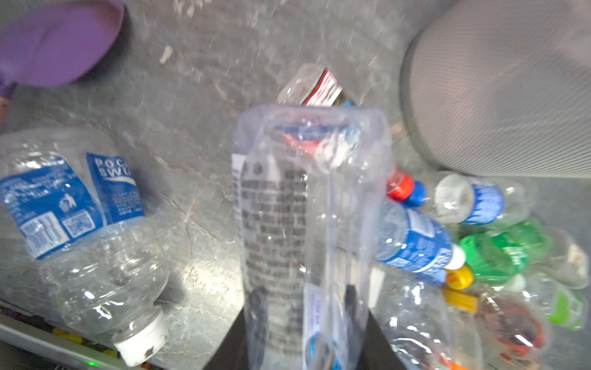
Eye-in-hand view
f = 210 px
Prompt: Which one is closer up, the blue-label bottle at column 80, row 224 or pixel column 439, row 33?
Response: The blue-label bottle at column 80, row 224

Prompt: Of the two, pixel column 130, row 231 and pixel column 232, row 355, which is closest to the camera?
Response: Pixel column 232, row 355

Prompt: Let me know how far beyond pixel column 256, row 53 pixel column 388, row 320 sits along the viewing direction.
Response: 4.3 centimeters

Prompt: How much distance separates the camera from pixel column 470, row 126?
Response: 21.5 centimeters

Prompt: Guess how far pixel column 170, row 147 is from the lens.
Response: 19.9 centimeters

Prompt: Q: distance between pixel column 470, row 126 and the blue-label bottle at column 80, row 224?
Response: 33.5 centimeters

